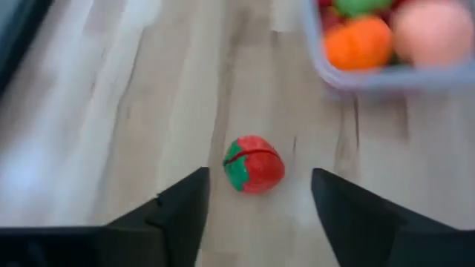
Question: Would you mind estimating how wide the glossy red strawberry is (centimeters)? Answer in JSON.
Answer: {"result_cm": 4}

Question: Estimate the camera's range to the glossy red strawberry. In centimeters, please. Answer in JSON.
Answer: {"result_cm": 18}

